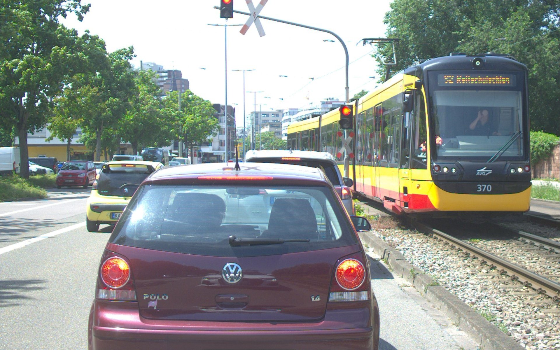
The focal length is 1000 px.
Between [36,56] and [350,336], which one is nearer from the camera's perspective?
[350,336]

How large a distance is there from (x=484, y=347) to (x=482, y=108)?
12313mm

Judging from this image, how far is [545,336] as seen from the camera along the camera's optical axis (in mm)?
8771

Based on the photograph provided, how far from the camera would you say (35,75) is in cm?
4910

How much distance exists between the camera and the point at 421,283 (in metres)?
12.2

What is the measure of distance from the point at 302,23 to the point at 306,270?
82.9 ft

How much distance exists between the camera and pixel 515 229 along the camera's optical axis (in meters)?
19.9

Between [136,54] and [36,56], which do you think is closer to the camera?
[36,56]

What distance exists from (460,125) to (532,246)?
4.74 meters

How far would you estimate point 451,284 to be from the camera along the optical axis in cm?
1189

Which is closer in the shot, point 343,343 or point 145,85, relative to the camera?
point 343,343

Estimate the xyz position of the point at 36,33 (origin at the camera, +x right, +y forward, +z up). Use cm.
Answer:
(-1232, 5087, 695)

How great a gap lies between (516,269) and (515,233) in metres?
6.94

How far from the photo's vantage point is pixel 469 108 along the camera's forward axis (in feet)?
65.7

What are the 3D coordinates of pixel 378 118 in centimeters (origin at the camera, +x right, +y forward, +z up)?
(279, 2767, 147)

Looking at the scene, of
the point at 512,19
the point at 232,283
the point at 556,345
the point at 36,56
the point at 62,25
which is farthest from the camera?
the point at 512,19

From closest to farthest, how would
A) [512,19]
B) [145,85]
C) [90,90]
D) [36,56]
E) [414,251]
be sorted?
[414,251] → [36,56] → [90,90] → [512,19] → [145,85]

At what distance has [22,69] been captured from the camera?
52117 mm

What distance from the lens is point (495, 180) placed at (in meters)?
19.8

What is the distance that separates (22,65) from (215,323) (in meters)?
44.0

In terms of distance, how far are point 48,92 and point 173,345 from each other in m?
46.5

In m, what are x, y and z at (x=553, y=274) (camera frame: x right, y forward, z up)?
(3.73, 13.52, -1.39)

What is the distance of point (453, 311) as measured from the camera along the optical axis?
9.94 meters
